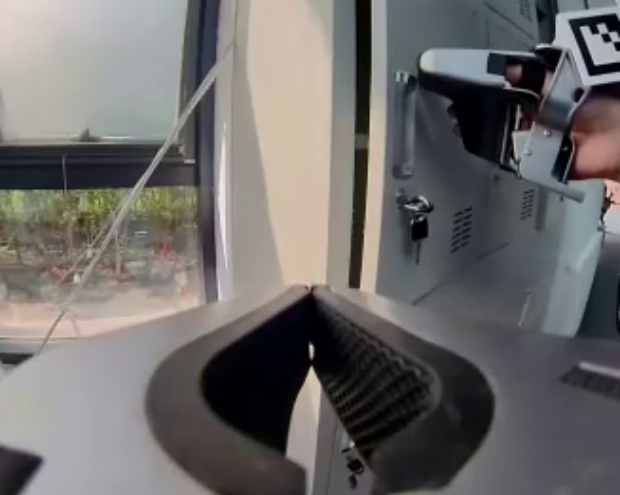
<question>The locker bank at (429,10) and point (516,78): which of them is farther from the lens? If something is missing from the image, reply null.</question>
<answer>the locker bank at (429,10)</answer>
